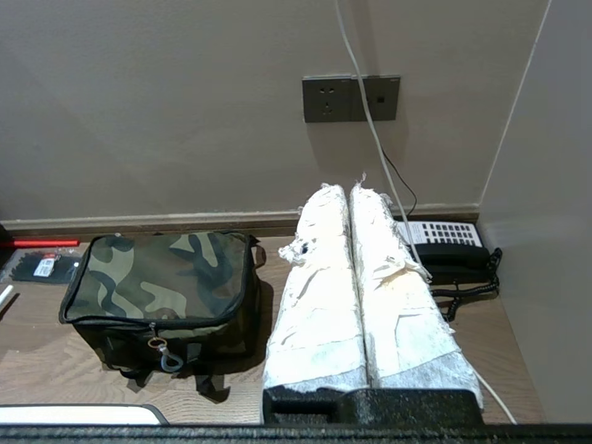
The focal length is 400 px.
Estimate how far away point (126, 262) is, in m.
0.742
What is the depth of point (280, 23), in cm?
64.5
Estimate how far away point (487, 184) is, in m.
0.902
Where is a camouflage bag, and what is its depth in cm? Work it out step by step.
Location: (162, 278)
Endpoints: (158, 367), (162, 233)
Span in pixels = √((162 - 158)² + (367 - 233)²) = 134 px
True span ≈ 25.0 cm
Depth = focal length · true span / span in pixels = 400 · 25.0 / 134 = 74.6 cm
